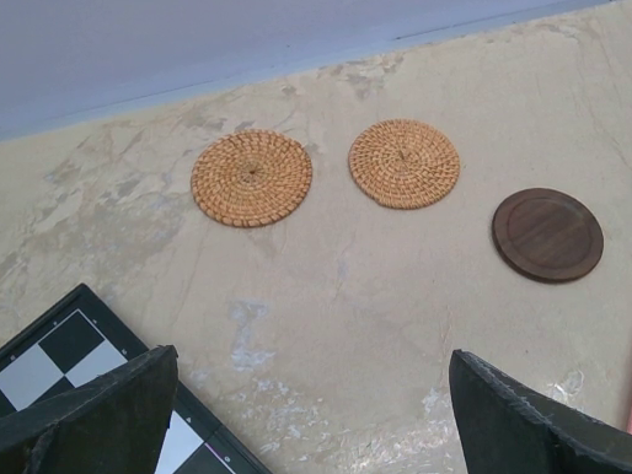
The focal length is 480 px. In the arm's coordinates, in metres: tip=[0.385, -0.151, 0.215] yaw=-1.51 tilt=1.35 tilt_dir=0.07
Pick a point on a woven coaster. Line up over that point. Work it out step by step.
Woven coaster: pixel (252, 176)
Where the gripper would land: (335, 462)
Gap right in the image ~ -0.074 m
Gap up in the image ~ 0.240 m
Image right, in the arm's axes = (cos(yaw), sin(yaw)) = (cos(-1.51), sin(-1.51)) = (0.061, -0.998)
Image up, in the arm's axes = (-sin(yaw), cos(yaw)) = (0.998, 0.061)
Move = gap right * image right + gap up * image up = -0.074 * (0.061, -0.998) + 0.240 * (0.998, 0.061) = (0.235, 0.088) m
Goal = tip + move = (0.385, -0.151) + (0.235, 0.088) = (0.620, -0.063) m
Length of the move = sqrt(0.235**2 + 0.088**2) = 0.251 m
Lined up already (within 0.02 m)? 0.251 >= 0.02, so no
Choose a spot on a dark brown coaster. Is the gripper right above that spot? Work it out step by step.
Dark brown coaster: pixel (547, 236)
Where the gripper would land: (335, 462)
Gap right in the image ~ 0.174 m
Gap up in the image ~ 0.173 m
Image right, in the arm's axes = (cos(yaw), sin(yaw)) = (cos(-1.51), sin(-1.51)) = (0.061, -0.998)
Image up, in the arm's axes = (-sin(yaw), cos(yaw)) = (0.998, 0.061)
Move = gap right * image right + gap up * image up = 0.174 * (0.061, -0.998) + 0.173 * (0.998, 0.061) = (0.183, -0.163) m
Goal = tip + move = (0.385, -0.151) + (0.183, -0.163) = (0.568, -0.314) m
Length of the move = sqrt(0.183**2 + (-0.163)**2) = 0.245 m
Lined up (within 0.02 m)? 0.245 >= 0.02, so no
